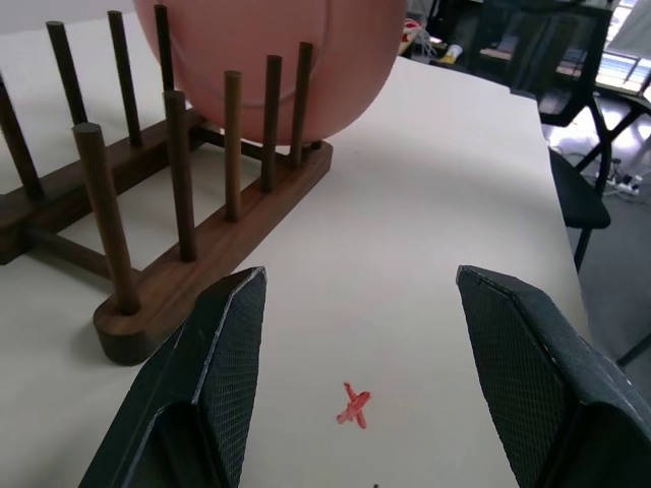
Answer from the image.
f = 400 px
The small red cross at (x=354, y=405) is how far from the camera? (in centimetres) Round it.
16 centimetres

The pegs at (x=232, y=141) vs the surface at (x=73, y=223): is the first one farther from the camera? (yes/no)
No

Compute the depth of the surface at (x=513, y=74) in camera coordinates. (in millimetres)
1259 millimetres

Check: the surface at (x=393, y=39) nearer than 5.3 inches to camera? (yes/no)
No

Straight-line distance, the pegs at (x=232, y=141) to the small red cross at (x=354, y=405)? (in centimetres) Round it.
13 centimetres

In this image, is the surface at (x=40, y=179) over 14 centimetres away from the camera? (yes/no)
Yes

